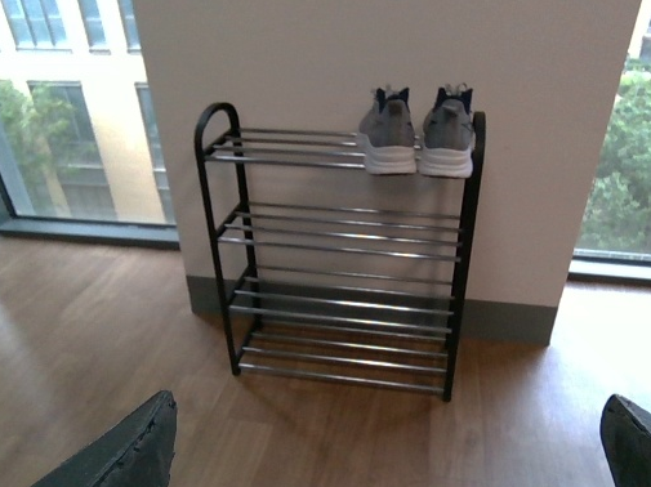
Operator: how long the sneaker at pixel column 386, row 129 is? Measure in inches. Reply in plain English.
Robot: The span of the sneaker at pixel column 386, row 129 along its longest direction is 5.5 in.
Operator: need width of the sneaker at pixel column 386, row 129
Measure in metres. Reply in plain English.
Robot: The real width of the sneaker at pixel column 386, row 129 is roughly 0.087 m.
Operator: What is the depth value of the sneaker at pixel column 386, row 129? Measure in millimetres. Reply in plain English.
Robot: Measured from the camera, the sneaker at pixel column 386, row 129 is 801 mm away.
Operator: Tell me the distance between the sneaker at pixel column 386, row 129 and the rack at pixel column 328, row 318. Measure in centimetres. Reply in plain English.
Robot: The sneaker at pixel column 386, row 129 and the rack at pixel column 328, row 318 sit about 54.4 cm from each other.
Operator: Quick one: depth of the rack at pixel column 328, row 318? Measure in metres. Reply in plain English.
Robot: From where the picture was taken, the rack at pixel column 328, row 318 is about 1.230 m away.
